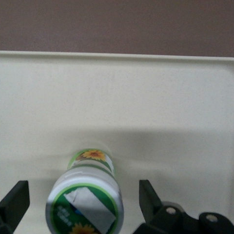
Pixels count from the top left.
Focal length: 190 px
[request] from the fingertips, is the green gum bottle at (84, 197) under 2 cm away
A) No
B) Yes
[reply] A) No
